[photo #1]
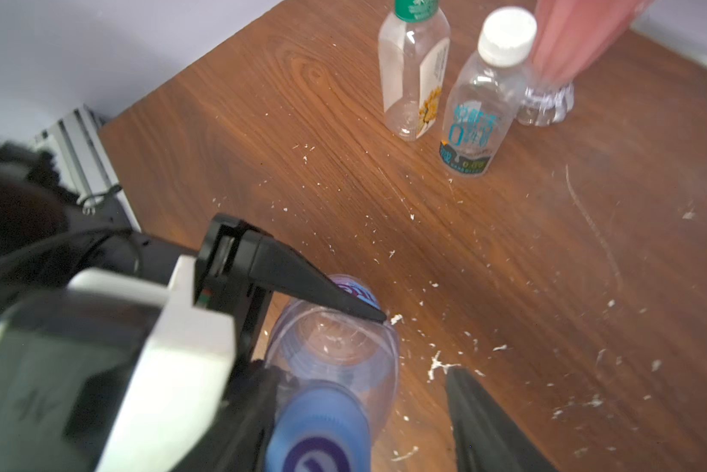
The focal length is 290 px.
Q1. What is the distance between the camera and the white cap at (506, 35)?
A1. 0.231 meters or so.

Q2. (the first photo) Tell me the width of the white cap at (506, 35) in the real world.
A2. Maybe 0.041 meters.

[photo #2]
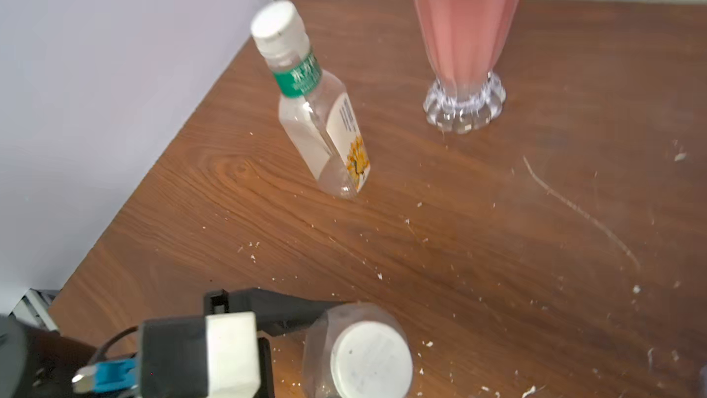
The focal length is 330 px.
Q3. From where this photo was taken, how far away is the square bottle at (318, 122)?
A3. Roughly 0.316 meters from the viewpoint.

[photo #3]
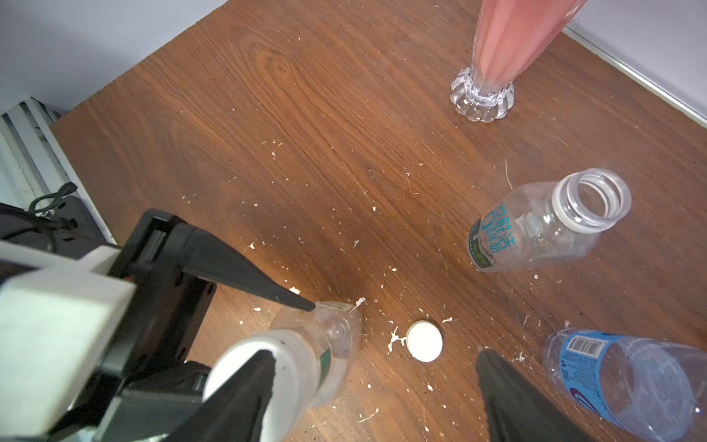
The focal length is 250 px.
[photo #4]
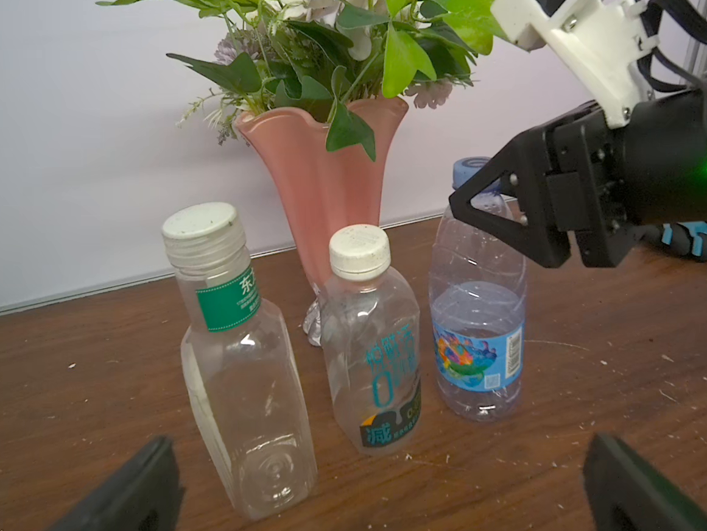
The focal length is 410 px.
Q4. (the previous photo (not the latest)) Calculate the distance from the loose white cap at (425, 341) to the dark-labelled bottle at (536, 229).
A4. Around 0.170 meters, point to point.

